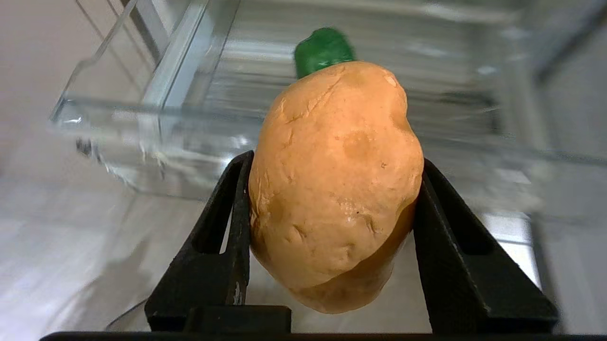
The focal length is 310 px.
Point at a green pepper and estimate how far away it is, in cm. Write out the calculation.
Position in the image: (323, 51)
Endpoints: (294, 58), (347, 41)
Size in pixels = sqrt((347 - 294)**2 + (58 - 41)**2) = 56 px
Physical size ~ 6.4 cm
Depth = focal length * physical size / size in pixels = 310 * 6.4 / 56 = 35.4 cm
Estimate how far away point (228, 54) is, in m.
0.492
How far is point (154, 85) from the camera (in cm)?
36.3
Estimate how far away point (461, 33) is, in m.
0.464
